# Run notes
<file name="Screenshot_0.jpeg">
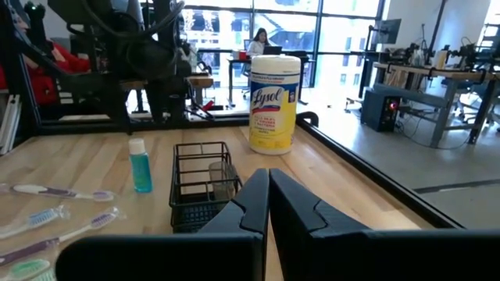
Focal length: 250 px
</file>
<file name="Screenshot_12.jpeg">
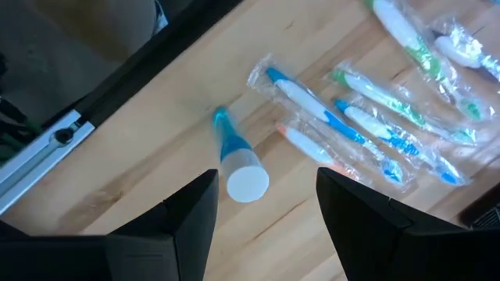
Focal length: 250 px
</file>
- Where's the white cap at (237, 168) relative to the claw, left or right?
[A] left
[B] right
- A
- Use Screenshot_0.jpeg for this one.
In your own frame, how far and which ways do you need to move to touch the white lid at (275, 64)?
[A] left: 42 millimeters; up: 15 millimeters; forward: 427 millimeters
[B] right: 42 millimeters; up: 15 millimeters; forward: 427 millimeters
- B
